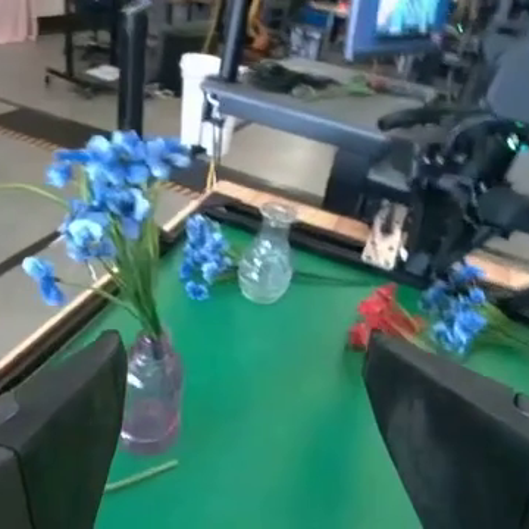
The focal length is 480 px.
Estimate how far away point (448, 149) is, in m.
0.432
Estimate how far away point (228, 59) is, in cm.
111.0
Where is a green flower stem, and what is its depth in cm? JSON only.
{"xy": [169, 465], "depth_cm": 44.3}
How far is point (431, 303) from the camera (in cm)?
69.2
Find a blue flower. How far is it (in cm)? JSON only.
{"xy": [36, 266], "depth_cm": 30.7}
